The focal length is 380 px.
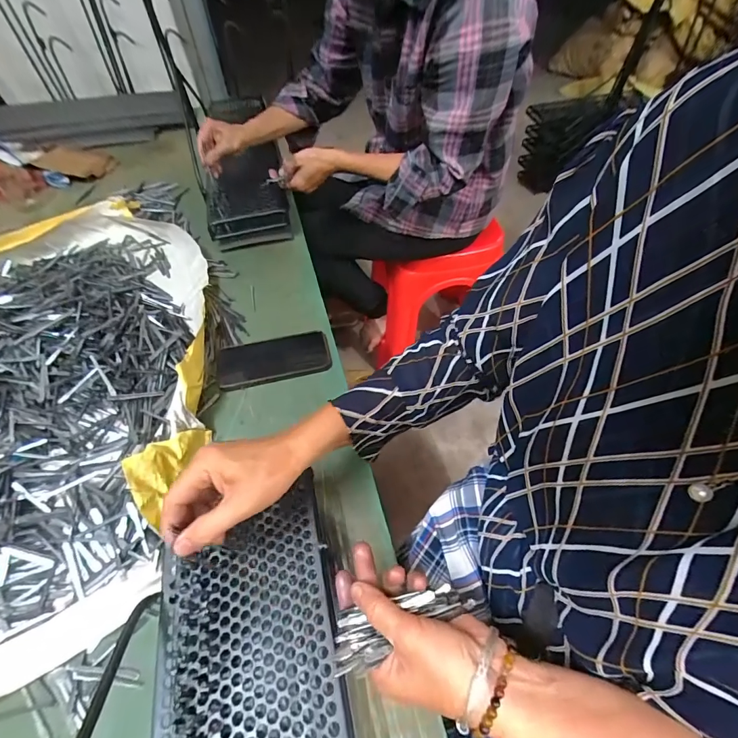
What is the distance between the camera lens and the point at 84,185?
976mm

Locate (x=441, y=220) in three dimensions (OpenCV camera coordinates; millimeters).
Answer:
(156, -322, 827)

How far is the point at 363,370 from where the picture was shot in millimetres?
1342

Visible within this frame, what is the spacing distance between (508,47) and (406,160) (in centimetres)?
20.8

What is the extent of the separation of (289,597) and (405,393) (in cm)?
21.0

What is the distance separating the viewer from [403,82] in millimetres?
642

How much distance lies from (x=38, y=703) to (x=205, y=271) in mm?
581

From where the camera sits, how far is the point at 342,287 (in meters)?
1.089

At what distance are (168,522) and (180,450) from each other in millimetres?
164

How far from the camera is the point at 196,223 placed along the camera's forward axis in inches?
34.63

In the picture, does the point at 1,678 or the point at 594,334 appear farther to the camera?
the point at 1,678

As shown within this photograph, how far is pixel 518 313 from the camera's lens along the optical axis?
0.319 m

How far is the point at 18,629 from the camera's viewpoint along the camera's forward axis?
1.257ft

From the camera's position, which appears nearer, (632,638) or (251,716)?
(632,638)

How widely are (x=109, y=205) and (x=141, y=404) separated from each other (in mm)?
508

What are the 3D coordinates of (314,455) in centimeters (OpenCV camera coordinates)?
(-4.8, 7.6, 33.5)

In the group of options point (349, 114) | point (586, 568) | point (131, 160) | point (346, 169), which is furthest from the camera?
point (131, 160)

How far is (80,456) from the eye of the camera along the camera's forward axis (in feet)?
1.597

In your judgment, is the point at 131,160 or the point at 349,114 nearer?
the point at 349,114

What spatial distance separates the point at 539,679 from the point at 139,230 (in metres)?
0.935

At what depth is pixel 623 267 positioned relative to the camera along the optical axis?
0.232 m

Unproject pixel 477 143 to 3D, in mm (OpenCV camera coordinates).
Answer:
(183, -380, 644)

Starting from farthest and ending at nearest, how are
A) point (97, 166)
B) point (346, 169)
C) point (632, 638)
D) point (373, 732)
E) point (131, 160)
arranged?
point (131, 160)
point (97, 166)
point (346, 169)
point (373, 732)
point (632, 638)
